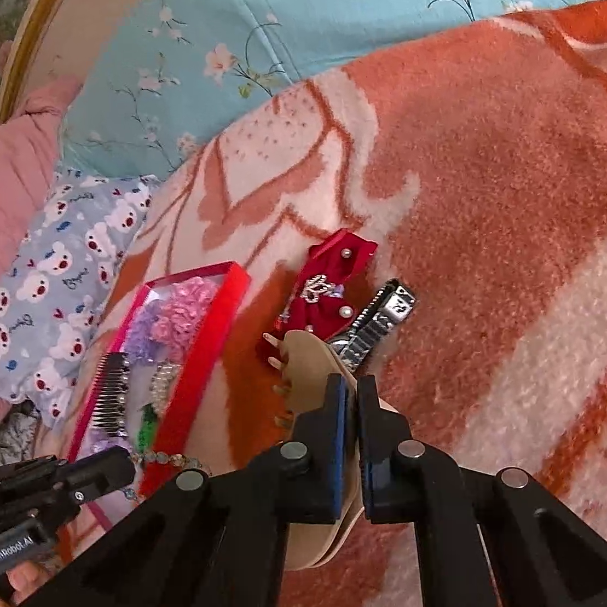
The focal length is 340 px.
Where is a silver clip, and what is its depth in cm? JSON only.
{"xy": [378, 321], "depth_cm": 20.6}
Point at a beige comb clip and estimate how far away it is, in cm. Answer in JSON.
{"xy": [309, 359], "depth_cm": 14.9}
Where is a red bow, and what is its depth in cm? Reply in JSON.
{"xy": [334, 282], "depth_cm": 25.0}
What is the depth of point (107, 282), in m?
0.54
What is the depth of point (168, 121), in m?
0.49
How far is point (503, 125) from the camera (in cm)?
23.3
